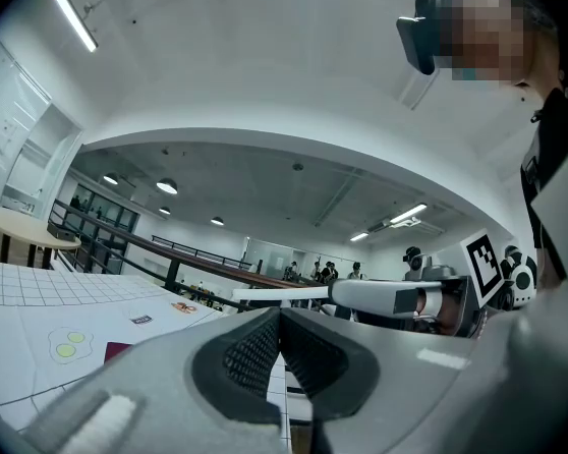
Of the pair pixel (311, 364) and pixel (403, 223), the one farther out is pixel (403, 223).
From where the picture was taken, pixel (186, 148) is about 3.108 meters away.
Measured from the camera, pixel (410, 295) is 0.104 meters away.
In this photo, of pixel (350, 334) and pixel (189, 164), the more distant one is pixel (189, 164).
